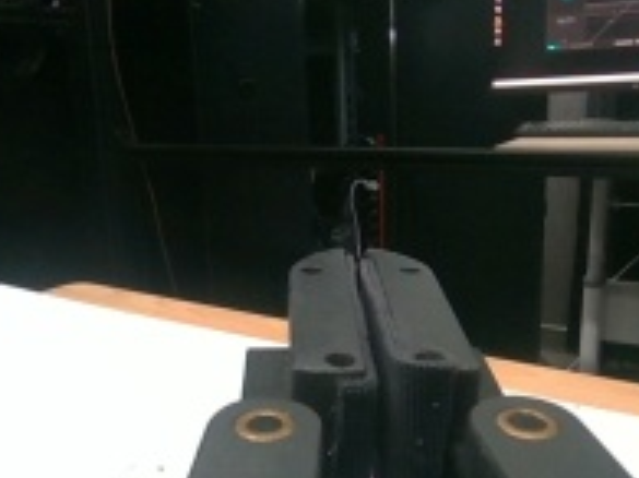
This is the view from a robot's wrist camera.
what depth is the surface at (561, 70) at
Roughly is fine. 1.66 metres.
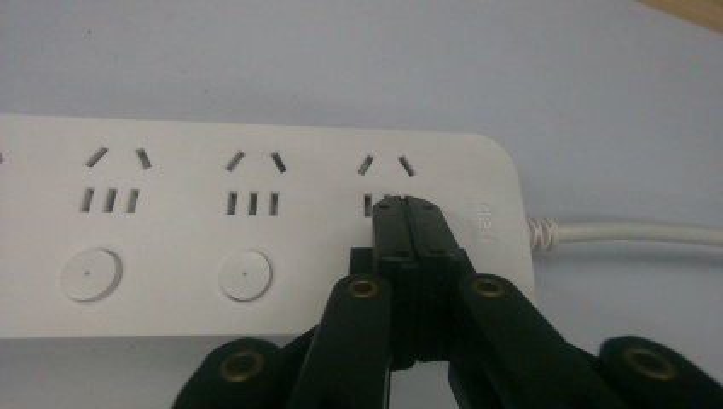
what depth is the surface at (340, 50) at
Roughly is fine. 0.18 metres.
